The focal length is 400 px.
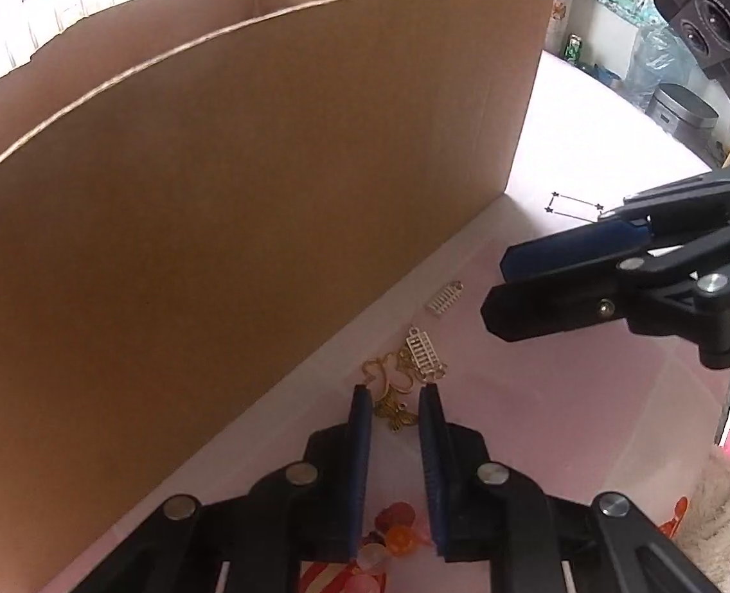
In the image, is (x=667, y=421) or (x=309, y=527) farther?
(x=667, y=421)

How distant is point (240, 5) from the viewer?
0.739 feet

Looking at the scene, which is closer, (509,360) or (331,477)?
(331,477)

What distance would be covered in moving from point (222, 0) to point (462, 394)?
0.30m

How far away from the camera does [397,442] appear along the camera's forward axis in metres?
0.13

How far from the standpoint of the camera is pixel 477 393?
14.1 cm

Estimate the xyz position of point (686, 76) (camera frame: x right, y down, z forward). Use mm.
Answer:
(1251, -891, 992)

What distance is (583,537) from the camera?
6.1 cm

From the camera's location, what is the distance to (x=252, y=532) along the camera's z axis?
0.06 metres

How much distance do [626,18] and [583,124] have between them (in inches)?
66.59

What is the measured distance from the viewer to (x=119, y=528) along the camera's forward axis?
0.363 ft

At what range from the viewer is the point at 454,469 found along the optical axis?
8.2 cm

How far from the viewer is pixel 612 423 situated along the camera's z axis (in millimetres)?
131

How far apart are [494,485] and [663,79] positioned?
5.698ft

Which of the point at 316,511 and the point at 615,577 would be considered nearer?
the point at 615,577

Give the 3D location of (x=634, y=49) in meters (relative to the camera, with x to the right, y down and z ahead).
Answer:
(1.096, -1.046, 1.119)

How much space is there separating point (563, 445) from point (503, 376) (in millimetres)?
37
